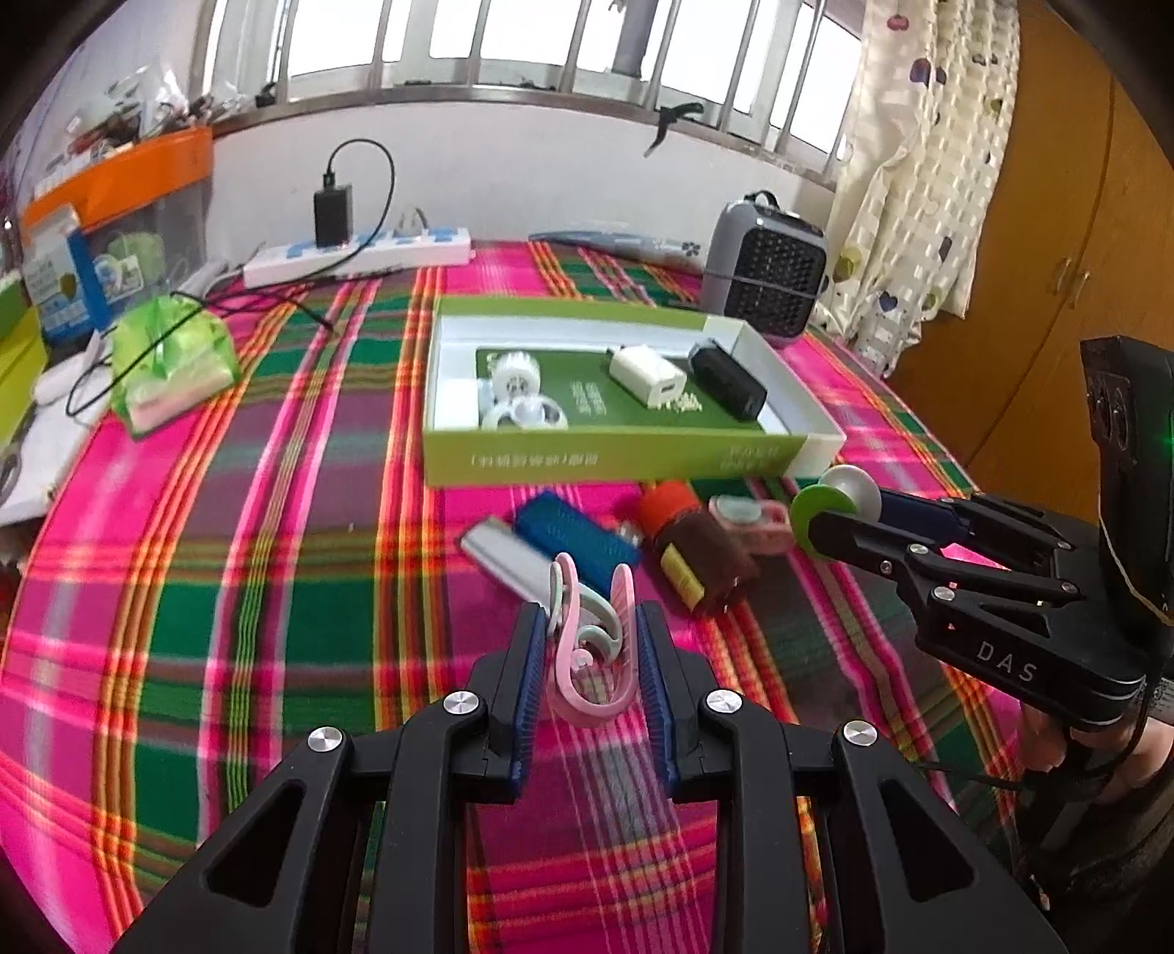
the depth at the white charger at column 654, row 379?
Roughly 26.7 cm.
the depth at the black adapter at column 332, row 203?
Roughly 33.3 cm.
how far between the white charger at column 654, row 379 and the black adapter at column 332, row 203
Roughly 38.2 cm.
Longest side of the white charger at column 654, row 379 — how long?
Roughly 5.1 cm.
